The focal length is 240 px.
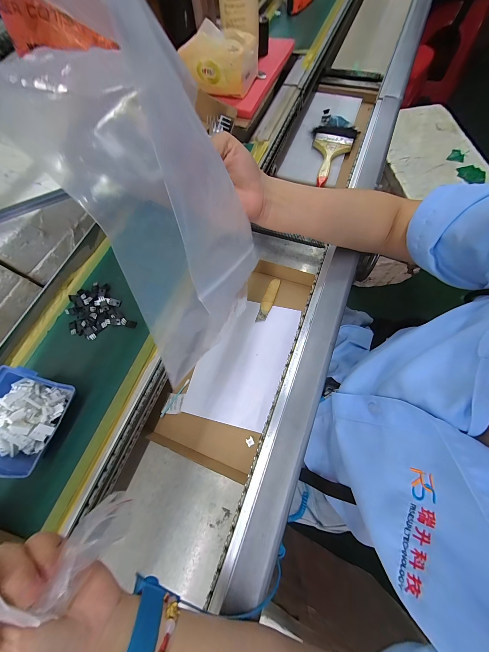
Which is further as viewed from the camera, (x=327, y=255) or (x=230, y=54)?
(x=230, y=54)

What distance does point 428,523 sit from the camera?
18.0 centimetres

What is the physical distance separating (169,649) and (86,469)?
0.181 m

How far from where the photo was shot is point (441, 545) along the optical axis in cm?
16.5

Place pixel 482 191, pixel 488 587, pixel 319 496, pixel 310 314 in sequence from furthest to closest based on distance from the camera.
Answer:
pixel 319 496 > pixel 310 314 > pixel 482 191 > pixel 488 587

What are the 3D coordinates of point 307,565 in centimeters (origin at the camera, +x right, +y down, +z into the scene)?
(20.0, 75.7, 74.5)

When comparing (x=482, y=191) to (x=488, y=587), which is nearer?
(x=488, y=587)

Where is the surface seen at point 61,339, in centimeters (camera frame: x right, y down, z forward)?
(-26.8, 2.0, 34.6)

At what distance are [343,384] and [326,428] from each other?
13.7cm

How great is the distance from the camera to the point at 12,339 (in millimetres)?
339

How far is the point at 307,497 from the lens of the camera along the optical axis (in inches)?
16.15

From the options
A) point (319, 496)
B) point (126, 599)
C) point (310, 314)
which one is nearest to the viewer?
point (126, 599)

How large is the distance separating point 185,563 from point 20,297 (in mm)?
474

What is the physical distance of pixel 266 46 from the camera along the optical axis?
536 millimetres

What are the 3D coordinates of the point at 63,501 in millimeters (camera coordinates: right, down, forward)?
(-200, 194, 261)

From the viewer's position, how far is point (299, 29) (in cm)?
77.6

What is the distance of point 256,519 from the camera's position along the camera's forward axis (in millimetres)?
246

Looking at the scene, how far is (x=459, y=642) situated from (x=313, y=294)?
310 millimetres

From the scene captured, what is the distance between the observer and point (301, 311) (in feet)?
1.473

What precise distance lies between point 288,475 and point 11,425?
32.0cm

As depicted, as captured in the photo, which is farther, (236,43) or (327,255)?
(236,43)

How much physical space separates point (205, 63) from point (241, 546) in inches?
29.93

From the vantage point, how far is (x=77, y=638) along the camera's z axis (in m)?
0.149
